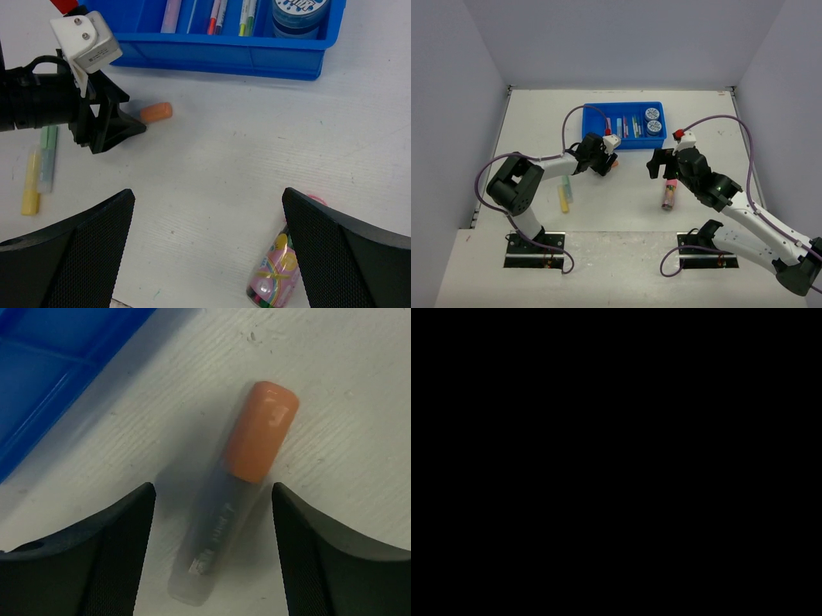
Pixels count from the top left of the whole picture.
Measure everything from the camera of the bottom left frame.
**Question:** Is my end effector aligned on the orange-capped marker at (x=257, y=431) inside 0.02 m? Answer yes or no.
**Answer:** No.

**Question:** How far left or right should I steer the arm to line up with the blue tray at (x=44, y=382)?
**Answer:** 0.062 m left.

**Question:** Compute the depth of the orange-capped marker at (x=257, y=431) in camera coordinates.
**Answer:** Approx. 0.140 m.

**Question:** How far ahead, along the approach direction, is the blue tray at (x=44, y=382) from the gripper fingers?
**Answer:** Approx. 0.017 m.

